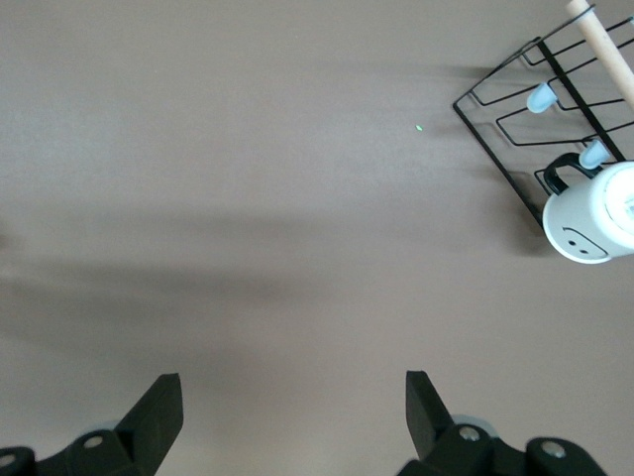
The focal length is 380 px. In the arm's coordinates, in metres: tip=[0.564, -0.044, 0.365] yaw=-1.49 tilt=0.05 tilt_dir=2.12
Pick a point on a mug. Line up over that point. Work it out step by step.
Mug: pixel (588, 215)
Where the gripper would land: (319, 246)
Error right in the image: about 0.274 m
Error up in the image: about 0.049 m
Image right, in the arm's axes = (cos(yaw), sin(yaw)) = (cos(-1.49), sin(-1.49)) = (0.081, -0.997)
Image up, in the arm's axes = (-sin(yaw), cos(yaw)) = (0.997, 0.081)
Move = error right * image right + error up * image up = 0.274 * (0.081, -0.997) + 0.049 * (0.997, 0.081) = (0.071, -0.269) m
Target = tip + move = (0.564, -0.044) + (0.071, -0.269) = (0.635, -0.313) m
Length of the move = sqrt(0.071^2 + (-0.269)^2) = 0.278 m
Already lined up (within 0.02 m)? 0.278 >= 0.02, so no
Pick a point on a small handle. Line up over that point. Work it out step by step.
Small handle: pixel (569, 159)
Where the gripper would land: (319, 246)
Error right in the image: about 0.267 m
Error up in the image: about 0.107 m
Image right, in the arm's axes = (cos(yaw), sin(yaw)) = (cos(-1.49), sin(-1.49)) = (0.081, -0.997)
Image up, in the arm's axes = (-sin(yaw), cos(yaw)) = (0.997, 0.081)
Move = error right * image right + error up * image up = 0.267 * (0.081, -0.997) + 0.107 * (0.997, 0.081) = (0.128, -0.258) m
Target = tip + move = (0.564, -0.044) + (0.128, -0.258) = (0.692, -0.302) m
Length of the move = sqrt(0.128^2 + (-0.258)^2) = 0.288 m
Already lined up (within 0.02 m)? 0.288 >= 0.02, so no
